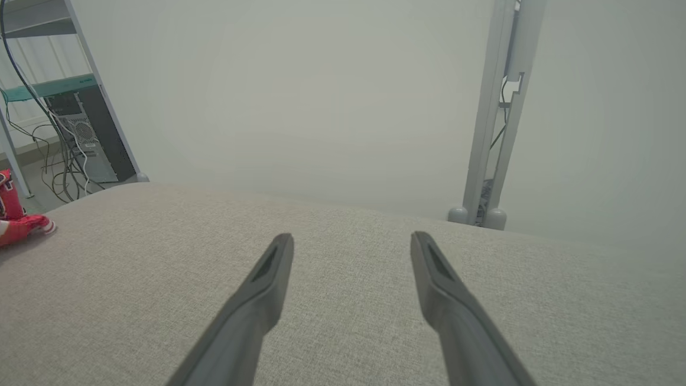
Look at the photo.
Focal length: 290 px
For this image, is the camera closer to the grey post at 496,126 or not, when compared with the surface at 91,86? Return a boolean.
true
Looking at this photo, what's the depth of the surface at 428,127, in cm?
Roughly 59.0 cm from the viewpoint.
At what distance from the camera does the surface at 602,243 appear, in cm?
Looks like 55.2 cm.
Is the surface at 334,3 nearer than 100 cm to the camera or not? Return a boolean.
true
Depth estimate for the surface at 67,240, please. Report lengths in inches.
Roughly 14.2 in.
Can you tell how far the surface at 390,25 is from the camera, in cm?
53.6 cm from the camera.
